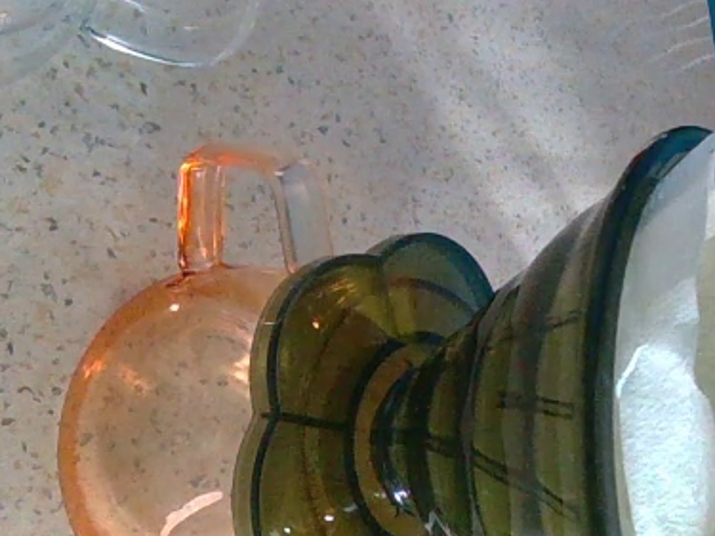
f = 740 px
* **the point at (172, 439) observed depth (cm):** 22
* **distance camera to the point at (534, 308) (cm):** 10
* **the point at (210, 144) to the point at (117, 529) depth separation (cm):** 5
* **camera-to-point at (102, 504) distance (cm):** 21
